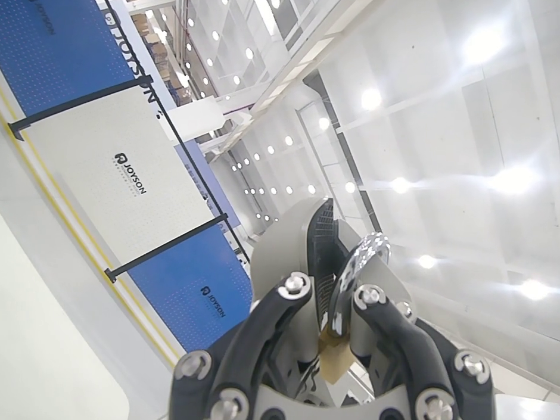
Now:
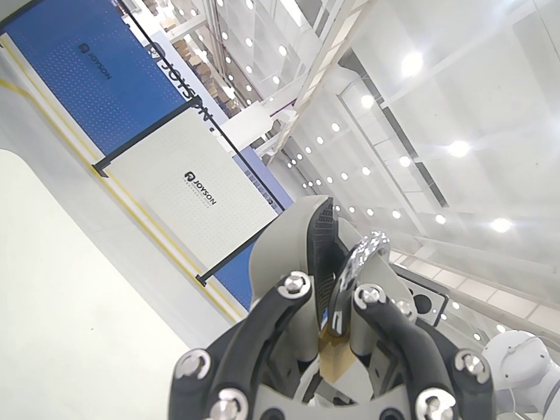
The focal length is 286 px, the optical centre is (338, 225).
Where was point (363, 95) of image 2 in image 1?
[321, 116]
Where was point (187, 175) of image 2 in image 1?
[119, 156]
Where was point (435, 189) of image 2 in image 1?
[373, 218]
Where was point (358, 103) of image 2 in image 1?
[315, 123]
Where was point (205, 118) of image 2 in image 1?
[151, 100]
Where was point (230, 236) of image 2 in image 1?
[156, 231]
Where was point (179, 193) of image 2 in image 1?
[103, 175]
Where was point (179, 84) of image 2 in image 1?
[130, 58]
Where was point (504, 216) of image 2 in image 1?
[430, 254]
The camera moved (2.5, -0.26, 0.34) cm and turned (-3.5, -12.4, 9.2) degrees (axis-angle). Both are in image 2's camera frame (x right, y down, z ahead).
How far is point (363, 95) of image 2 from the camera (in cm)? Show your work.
Match in image 1: (321, 116)
Lens distortion: small
With the camera's turn undone = (321, 116) rotated by (3.5, 12.4, -9.2) degrees = (364, 94)
Parallax in x = 364 - 363 = 1 px, too small to triangulate
Estimated depth ≈ 614.6 cm
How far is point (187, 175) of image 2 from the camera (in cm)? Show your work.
Match in image 1: (119, 156)
Lens distortion: too large to triangulate
Estimated depth ≈ 267.7 cm
